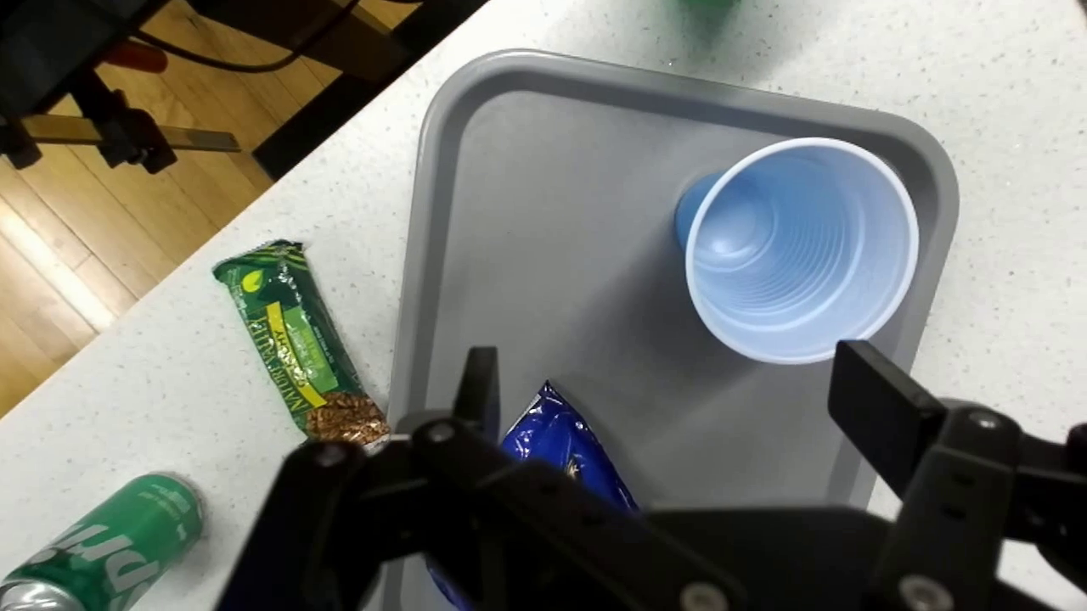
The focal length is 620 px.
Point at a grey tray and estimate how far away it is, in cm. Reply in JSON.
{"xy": [567, 145], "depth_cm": 35.6}
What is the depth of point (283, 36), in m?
0.68
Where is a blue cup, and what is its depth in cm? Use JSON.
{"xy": [798, 221], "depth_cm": 32.7}
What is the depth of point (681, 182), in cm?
36.0
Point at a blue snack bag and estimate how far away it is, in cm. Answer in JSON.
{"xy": [549, 435], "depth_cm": 37.4}
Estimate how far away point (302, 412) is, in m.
0.37
